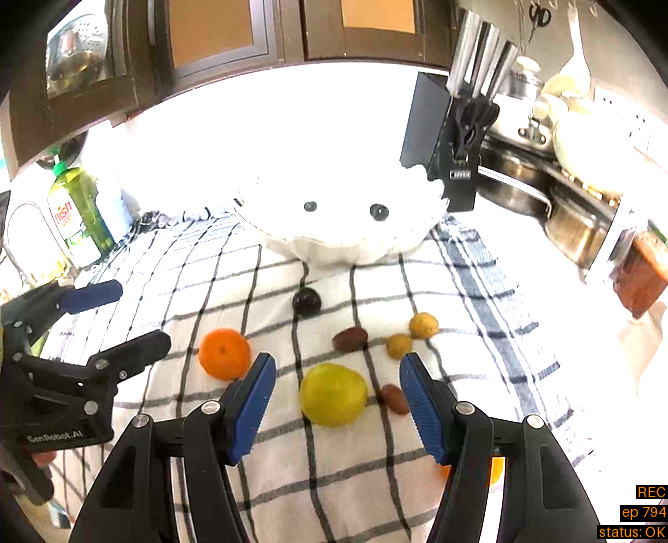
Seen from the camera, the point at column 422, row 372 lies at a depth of 0.097 meters.
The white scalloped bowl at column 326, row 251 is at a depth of 0.241 meters.
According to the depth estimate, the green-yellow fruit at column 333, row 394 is 0.156 meters from the camera.
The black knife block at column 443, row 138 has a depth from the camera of 0.305 meters.
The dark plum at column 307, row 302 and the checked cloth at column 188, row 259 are 0.225 meters apart.
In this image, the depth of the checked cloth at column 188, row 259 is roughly 0.341 meters.
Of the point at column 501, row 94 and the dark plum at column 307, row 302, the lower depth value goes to the dark plum at column 307, row 302.
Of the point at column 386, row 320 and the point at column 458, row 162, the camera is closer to the point at column 386, row 320.
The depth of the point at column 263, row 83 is 0.332 meters.
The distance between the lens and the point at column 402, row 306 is 0.256 meters.
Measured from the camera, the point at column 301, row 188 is 0.414 meters away.
